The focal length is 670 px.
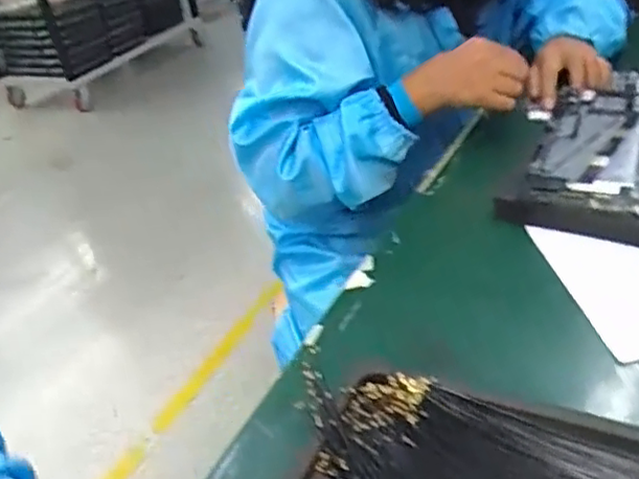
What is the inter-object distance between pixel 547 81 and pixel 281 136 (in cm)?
31.1

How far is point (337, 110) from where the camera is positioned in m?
0.682

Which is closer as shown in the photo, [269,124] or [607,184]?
[607,184]

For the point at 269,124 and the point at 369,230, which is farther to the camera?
the point at 369,230

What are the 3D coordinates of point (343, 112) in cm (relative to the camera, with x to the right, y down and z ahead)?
(2.4, -12.9, 67.7)

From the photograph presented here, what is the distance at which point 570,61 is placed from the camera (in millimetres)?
707

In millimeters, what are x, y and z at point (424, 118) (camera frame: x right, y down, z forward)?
(107, -124, 680)

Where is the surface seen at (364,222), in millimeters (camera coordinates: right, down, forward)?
(54, -21, 795)

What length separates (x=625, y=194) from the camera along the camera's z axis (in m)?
0.514

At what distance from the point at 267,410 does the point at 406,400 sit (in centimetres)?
8.9

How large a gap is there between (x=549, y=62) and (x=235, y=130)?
0.364m

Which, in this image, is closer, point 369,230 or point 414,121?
point 414,121

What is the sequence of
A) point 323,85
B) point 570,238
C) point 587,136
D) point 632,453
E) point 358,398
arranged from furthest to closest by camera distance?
point 323,85 > point 587,136 > point 570,238 > point 358,398 > point 632,453

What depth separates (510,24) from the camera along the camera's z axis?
34.26 inches

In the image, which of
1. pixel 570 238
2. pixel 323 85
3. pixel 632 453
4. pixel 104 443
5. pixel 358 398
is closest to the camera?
pixel 632 453

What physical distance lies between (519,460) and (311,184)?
1.365ft

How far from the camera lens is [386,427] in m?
0.366

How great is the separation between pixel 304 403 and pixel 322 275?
44.9 centimetres

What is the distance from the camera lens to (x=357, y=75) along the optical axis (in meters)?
0.672

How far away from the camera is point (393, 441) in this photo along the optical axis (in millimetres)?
359

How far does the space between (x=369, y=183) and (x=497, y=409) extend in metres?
0.362

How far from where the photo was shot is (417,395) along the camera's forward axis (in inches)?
14.79

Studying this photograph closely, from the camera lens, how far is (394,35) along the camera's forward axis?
0.717 metres
